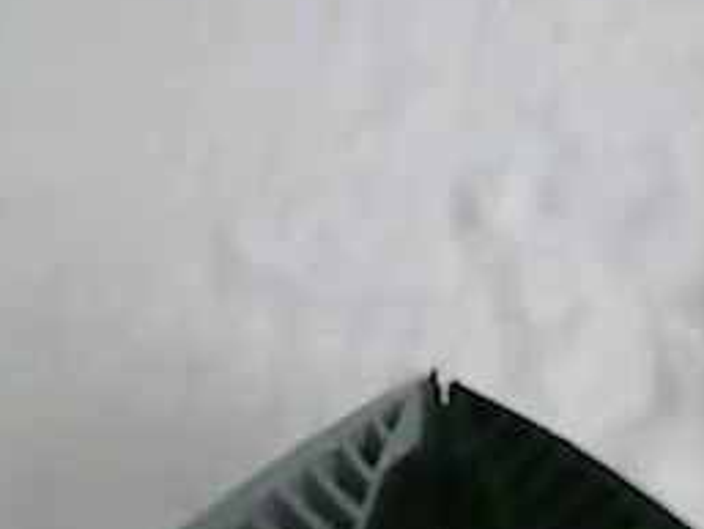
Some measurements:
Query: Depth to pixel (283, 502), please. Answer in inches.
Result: 4.4
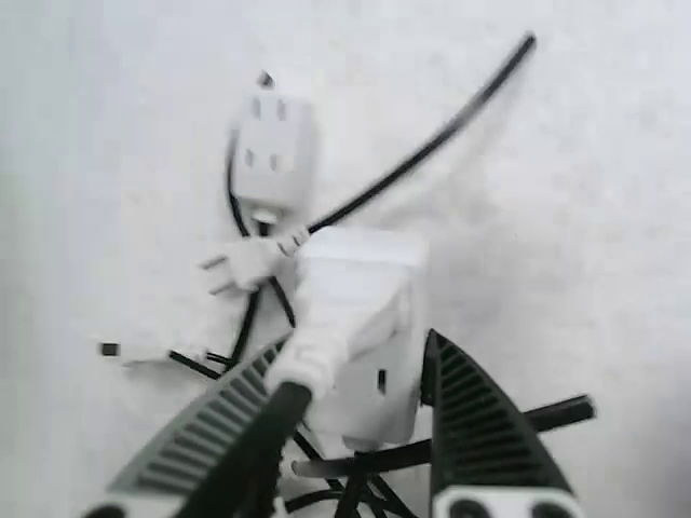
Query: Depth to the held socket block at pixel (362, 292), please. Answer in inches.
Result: 4.3
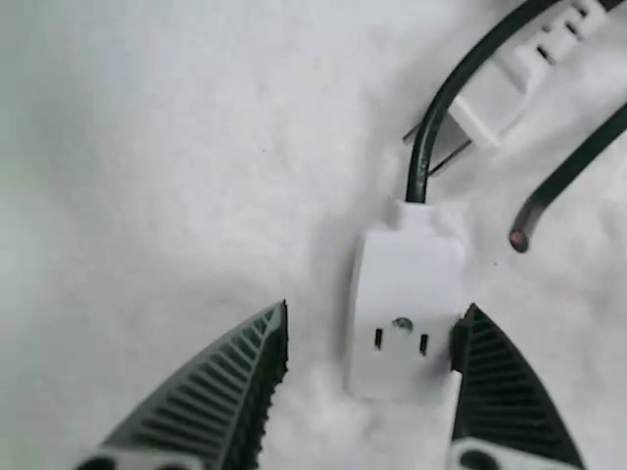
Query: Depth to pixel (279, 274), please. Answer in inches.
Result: 5.8
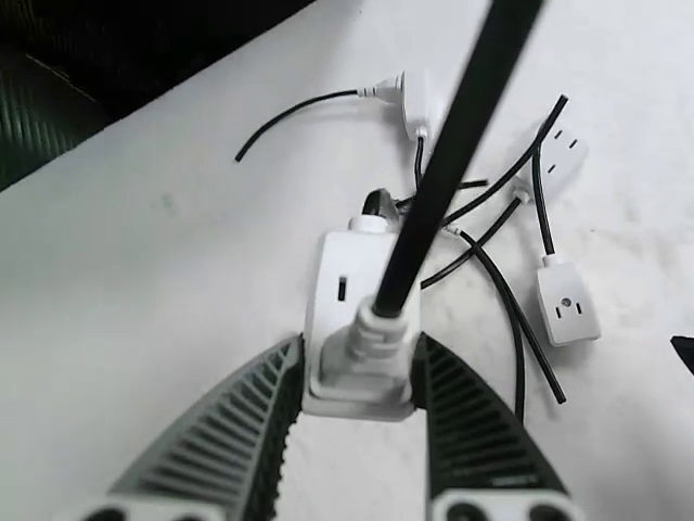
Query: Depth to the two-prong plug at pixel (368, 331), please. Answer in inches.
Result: 3.9
